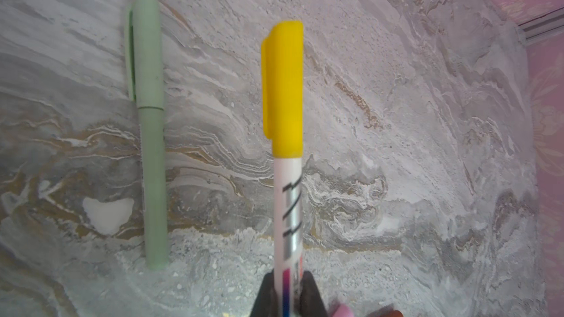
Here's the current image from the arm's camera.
If the photo were read like a map with north at the top, which of the pink cap at [344, 316] or the yellow cap at [282, 45] would be further south?
a. the pink cap
b. the yellow cap
Answer:
a
Scanning this photo from bottom to top, which of the pink cap at [344, 316] or the yellow cap at [282, 45] do you reach last?
a. the yellow cap
b. the pink cap
Answer:
a
Relative to the yellow cap at [282, 45], does the pink cap at [344, 316] belong to the foreground or the background of the shot?
a. the background
b. the foreground
Answer:
a
